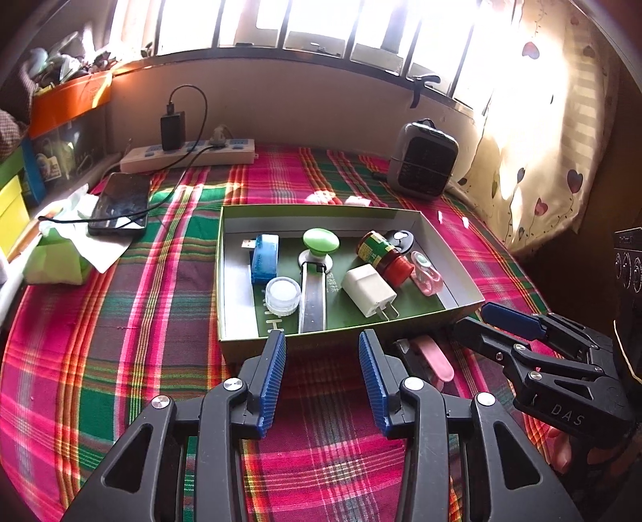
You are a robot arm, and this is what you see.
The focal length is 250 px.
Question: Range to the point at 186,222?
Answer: 24.6cm.

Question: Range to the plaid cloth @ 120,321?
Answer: 15.5cm.

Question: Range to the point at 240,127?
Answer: 44.4cm.

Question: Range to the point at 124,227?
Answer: 20.4cm.

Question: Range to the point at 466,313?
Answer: 21.4cm.

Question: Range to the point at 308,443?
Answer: 13.3cm.

